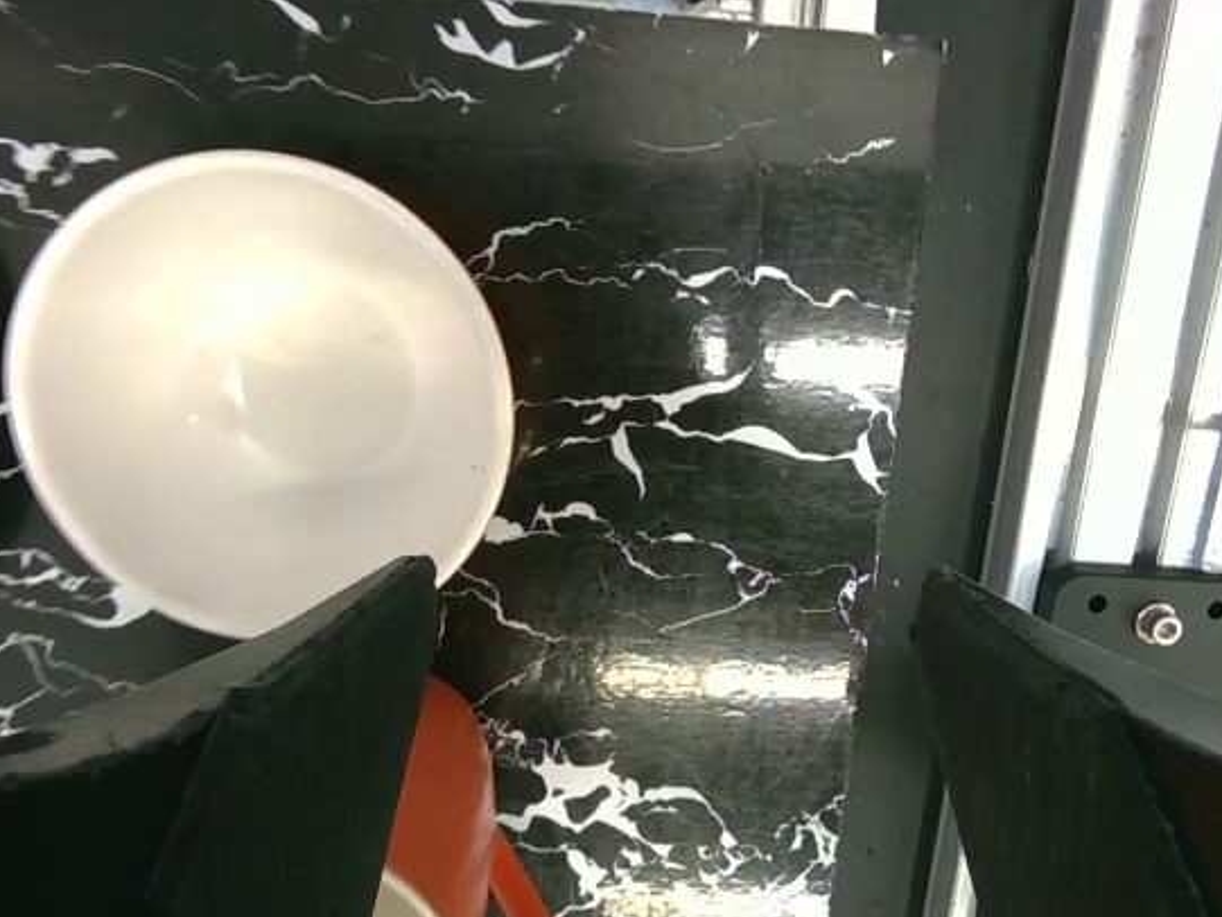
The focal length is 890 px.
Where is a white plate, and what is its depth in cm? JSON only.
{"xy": [258, 387], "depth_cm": 25.2}
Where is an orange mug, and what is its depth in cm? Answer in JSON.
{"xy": [450, 854], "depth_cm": 21.1}
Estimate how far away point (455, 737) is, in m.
0.255
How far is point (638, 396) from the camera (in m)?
0.267
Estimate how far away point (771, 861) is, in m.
0.309
